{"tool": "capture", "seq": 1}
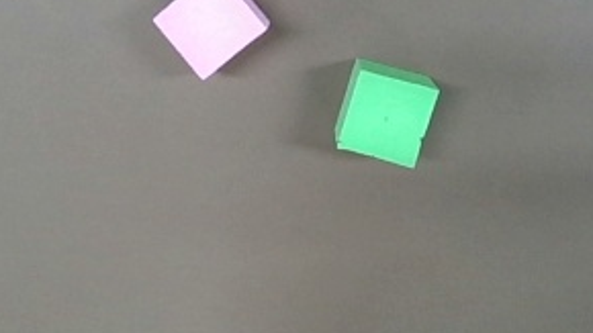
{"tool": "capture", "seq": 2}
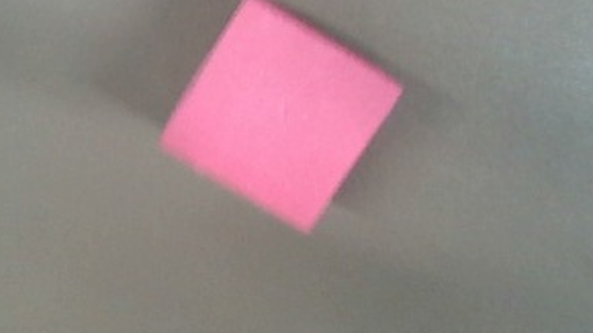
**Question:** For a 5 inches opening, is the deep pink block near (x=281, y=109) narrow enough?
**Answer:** Yes

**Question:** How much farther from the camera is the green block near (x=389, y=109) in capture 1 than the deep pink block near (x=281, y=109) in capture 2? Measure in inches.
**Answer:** 12.6 inches

